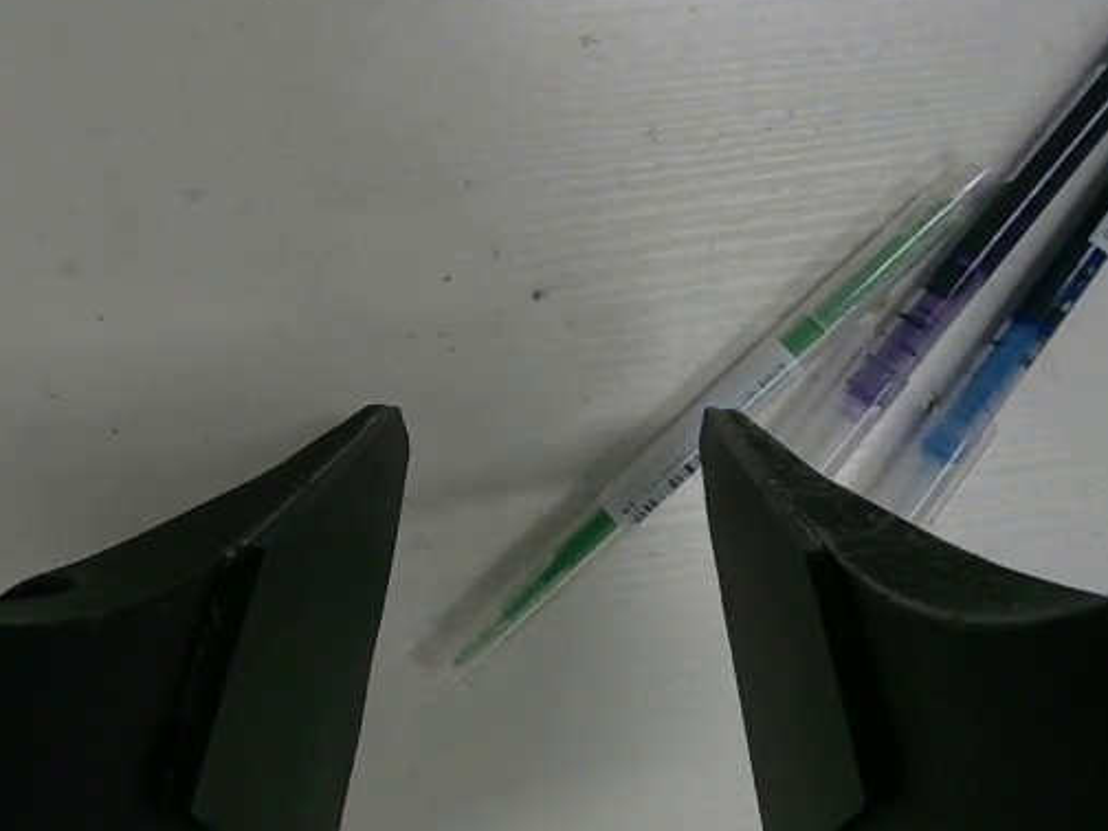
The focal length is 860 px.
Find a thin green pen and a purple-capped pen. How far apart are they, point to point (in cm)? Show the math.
Thin green pen: at (926, 220), depth ≈ 17.3 cm
Purple-capped pen: at (873, 381), depth ≈ 17.5 cm
Offset in the image plane ≈ 3.4 cm
Depth offset = 17.5 - 17.3 = 0.2 cm
Straight-line distance = sqrt(offset in the image plane^2 + depth offset^2) = sqrt(3.4^2 + 0.2^2) = 3.4 cm
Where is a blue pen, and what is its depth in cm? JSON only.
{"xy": [922, 475], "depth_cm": 18.2}
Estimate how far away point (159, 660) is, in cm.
6.4
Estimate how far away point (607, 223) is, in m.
0.167
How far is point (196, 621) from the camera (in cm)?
7.0
